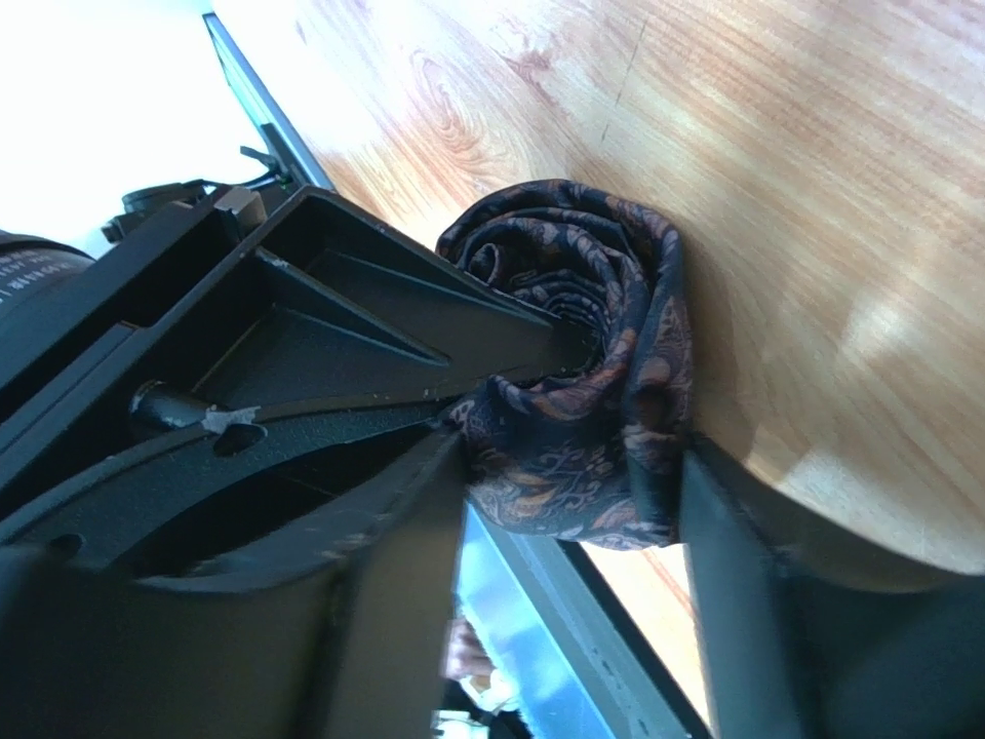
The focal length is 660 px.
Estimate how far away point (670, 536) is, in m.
0.147
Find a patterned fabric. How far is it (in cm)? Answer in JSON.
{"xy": [574, 439], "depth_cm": 13.2}
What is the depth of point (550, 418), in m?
0.130
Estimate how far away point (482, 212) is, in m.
0.168
